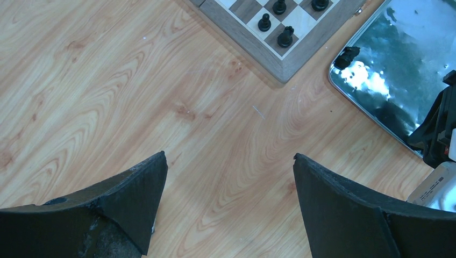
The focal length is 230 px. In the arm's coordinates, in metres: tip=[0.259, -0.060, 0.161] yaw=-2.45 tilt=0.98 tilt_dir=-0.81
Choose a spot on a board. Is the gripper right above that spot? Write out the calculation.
Board: at (235, 15)
Where the gripper would land: (241, 154)
Gap right in the picture ≈ -0.007 m
Gap up in the picture ≈ 0.170 m
Picture right, in the arm's axes = (cos(yaw), sin(yaw)) = (cos(-2.45), sin(-2.45)) = (-0.770, -0.638)
Picture up, in the arm's axes = (-sin(yaw), cos(yaw)) = (0.638, -0.770)
Move = gap right × picture right + gap up × picture up = -0.007 × (-0.770, -0.638) + 0.170 × (0.638, -0.770) = (0.114, -0.126) m
Goal = tip + move = (0.259, -0.060) + (0.114, -0.126) = (0.373, -0.186) m
Distance to move = √(0.114² + (-0.126)²) = 0.170 m
Lined up (within 0.02 m)? 0.170 ≥ 0.02, so no
